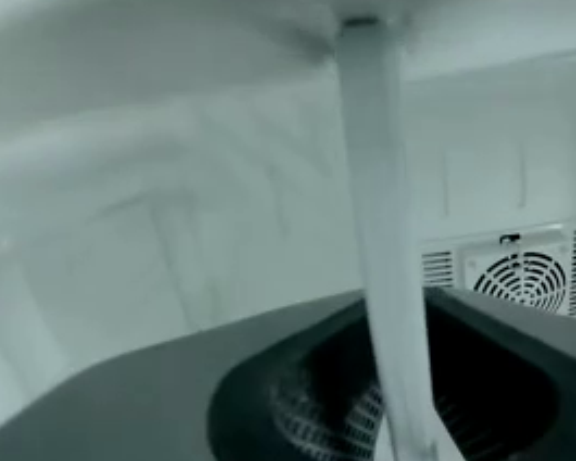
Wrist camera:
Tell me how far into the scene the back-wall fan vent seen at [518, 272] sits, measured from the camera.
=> 0.216m.
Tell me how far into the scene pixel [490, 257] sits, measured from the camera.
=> 0.218m.
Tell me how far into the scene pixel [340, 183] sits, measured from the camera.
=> 0.231m.
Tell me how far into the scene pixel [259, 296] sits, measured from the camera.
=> 0.284m.
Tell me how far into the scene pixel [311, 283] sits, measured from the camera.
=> 0.268m.
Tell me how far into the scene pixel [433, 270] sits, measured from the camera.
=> 0.237m.
